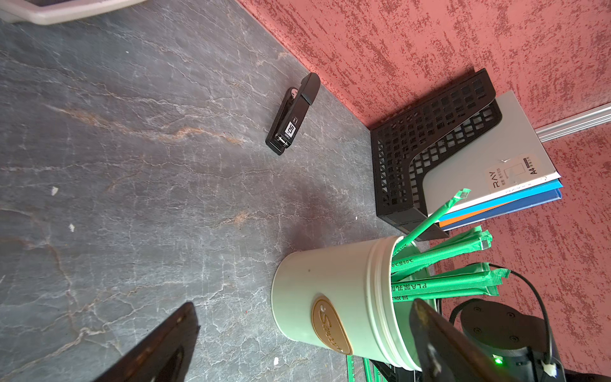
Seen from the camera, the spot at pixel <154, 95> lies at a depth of twenty-three centimetres.
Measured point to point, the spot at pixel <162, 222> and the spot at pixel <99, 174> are six centimetres apart.
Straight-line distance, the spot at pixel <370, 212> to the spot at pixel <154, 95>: forty-five centimetres.
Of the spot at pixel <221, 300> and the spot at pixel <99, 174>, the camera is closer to the spot at pixel <99, 174>.
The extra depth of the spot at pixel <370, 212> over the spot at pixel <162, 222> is thirty centimetres.
